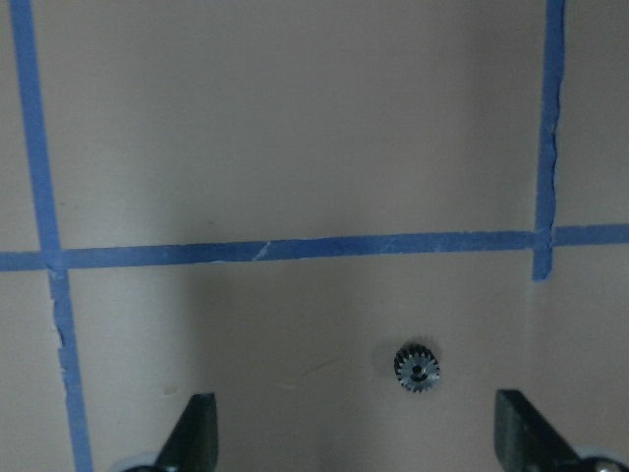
- the gear at <418, 371> lateral displacement: right by 39 mm
- axial distance tip to the gear at <418, 371>: 74 mm
